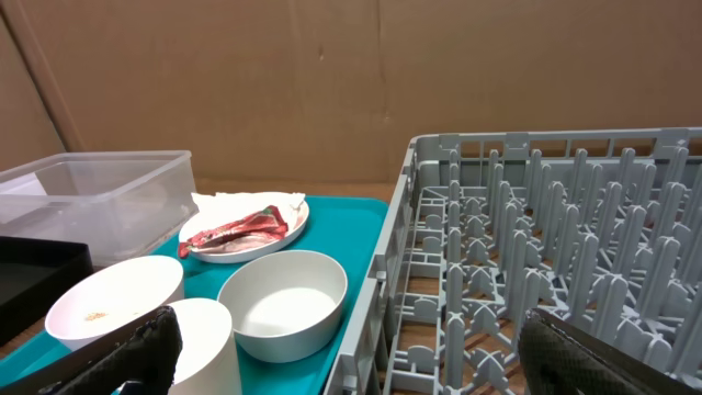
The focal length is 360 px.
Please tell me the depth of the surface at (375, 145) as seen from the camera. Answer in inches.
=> Maybe 24.9 inches.
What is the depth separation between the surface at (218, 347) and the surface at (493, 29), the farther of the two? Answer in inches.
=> About 11.0 inches.
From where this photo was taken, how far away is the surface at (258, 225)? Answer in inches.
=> The surface at (258, 225) sits about 18.2 inches away.
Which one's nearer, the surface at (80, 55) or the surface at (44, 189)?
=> The surface at (44, 189) is closer.
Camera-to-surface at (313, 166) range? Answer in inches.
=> 27.2 inches.
